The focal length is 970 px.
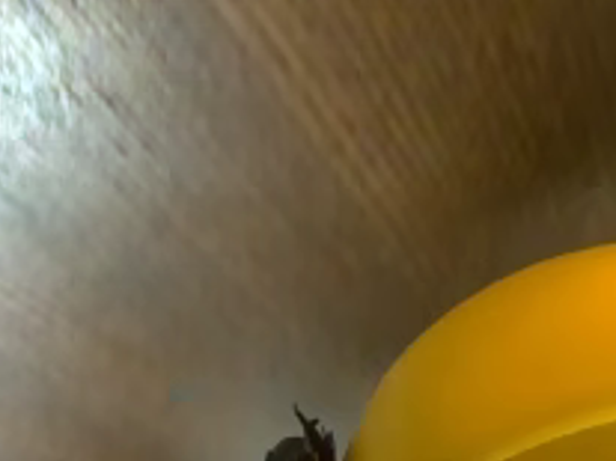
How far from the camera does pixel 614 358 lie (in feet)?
0.27

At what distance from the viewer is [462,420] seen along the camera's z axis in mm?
82

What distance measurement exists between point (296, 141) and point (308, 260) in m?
0.04

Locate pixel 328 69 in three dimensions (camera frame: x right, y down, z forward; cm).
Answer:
(0.3, -2.6, 15.3)

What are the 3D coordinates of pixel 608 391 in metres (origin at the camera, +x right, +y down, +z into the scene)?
(0.024, 0.013, 0.078)

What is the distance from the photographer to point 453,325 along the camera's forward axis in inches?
3.77

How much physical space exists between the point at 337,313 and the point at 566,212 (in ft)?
0.18

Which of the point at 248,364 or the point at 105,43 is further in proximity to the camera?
the point at 248,364

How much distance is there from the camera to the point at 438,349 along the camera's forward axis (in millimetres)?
93

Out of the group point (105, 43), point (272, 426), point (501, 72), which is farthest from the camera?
point (272, 426)

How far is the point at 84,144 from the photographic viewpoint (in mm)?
153

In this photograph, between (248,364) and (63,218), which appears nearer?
(63,218)

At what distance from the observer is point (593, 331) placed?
8.4 centimetres

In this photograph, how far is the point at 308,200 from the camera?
178 mm

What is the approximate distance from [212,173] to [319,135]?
0.02 metres

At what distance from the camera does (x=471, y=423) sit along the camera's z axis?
8.1 cm

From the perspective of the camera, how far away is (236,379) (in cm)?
22.4

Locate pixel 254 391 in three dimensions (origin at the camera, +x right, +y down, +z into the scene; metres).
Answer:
(-0.012, 0.037, 0.231)

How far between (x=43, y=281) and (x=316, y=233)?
0.05 meters

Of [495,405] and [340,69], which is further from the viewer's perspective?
[340,69]

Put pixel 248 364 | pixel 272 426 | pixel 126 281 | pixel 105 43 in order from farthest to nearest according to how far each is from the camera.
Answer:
pixel 272 426 → pixel 248 364 → pixel 126 281 → pixel 105 43

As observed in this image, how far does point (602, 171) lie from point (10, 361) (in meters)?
0.12
